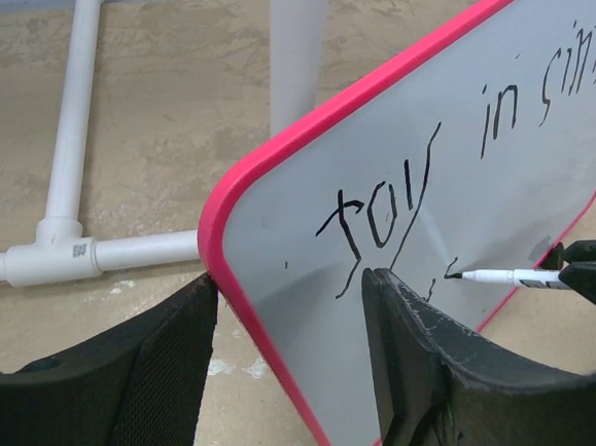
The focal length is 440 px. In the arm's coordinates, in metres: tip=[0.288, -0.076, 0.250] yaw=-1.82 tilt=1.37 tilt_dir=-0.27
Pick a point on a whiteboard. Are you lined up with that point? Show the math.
Whiteboard: at (434, 174)
Spot straight below the gripper: (297, 275)
Gap right in the image ≈ 0.056 m
Gap up in the image ≈ 0.049 m
Image right, in the arm's axes = (cos(yaw), sin(yaw)) = (cos(-1.82), sin(-1.82)) = (-0.247, -0.969)
Image up, in the arm's axes = (-sin(yaw), cos(yaw)) = (0.969, -0.247)
Move = gap right · image right + gap up · image up = 0.056 · (-0.247, -0.969) + 0.049 · (0.969, -0.247) = (0.034, -0.066) m
New position = tip + move = (0.288, -0.076) + (0.034, -0.066) = (0.322, -0.142) m
Length of the move = √(0.034² + (-0.066)²) = 0.074 m
Lined up (within 0.02 m)? 0.074 ≥ 0.02, so no
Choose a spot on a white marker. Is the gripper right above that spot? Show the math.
White marker: at (534, 279)
Spot straight below the gripper: (297, 275)
Gap right in the image ≈ 0.135 m
Gap up in the image ≈ 0.033 m
Image right, in the arm's axes = (cos(yaw), sin(yaw)) = (cos(-1.82), sin(-1.82)) = (-0.247, -0.969)
Image up, in the arm's axes = (-sin(yaw), cos(yaw)) = (0.969, -0.247)
Move = gap right · image right + gap up · image up = 0.135 · (-0.247, -0.969) + 0.033 · (0.969, -0.247) = (-0.001, -0.139) m
New position = tip + move = (0.288, -0.076) + (-0.001, -0.139) = (0.287, -0.215) m
Length of the move = √((-0.001)² + (-0.139)²) = 0.139 m
Lined up (within 0.02 m)? 0.139 ≥ 0.02, so no
